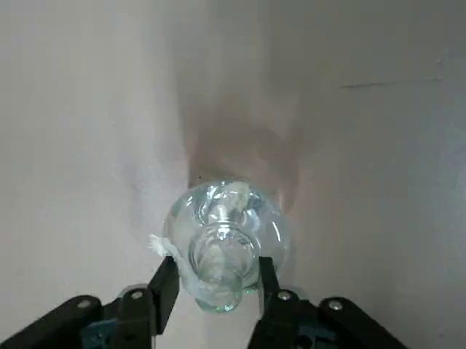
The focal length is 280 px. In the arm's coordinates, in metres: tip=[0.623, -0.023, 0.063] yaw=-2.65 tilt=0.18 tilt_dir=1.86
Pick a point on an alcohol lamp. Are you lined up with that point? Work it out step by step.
Alcohol lamp: at (223, 244)
Spot straight below the gripper: (219, 269)
Error right in the image ≈ 0.003 m
Error up in the image ≈ 0.012 m
Image right, in the arm's axes = (cos(yaw), sin(yaw)) = (cos(-2.65), sin(-2.65)) = (-0.882, -0.472)
Image up, in the arm's axes = (-sin(yaw), cos(yaw)) = (0.472, -0.882)
Move = error right × image right + error up × image up = 0.003 × (-0.882, -0.472) + 0.012 × (0.472, -0.882) = (0.003, -0.012) m
New position = tip + move = (0.623, -0.023) + (0.003, -0.012) = (0.626, -0.035) m
Length of the move = √(0.003² + (-0.012)²) = 0.012 m
Lined up (within 0.02 m)? 0.012 < 0.02, so yes
